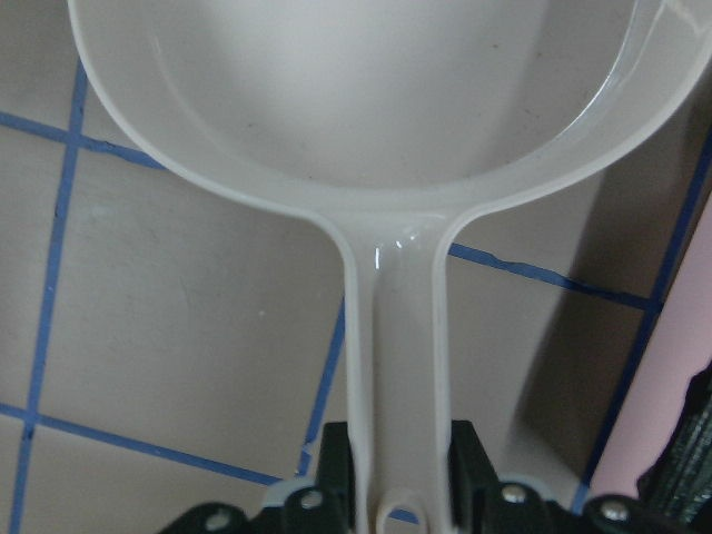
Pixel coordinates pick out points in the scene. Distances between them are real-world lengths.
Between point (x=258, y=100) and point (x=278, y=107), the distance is 0.008 m.
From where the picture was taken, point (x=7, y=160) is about 0.400 m away.
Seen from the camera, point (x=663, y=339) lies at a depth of 0.409 m.
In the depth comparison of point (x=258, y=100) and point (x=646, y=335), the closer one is point (x=258, y=100).
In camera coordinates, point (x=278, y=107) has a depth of 0.209 m.
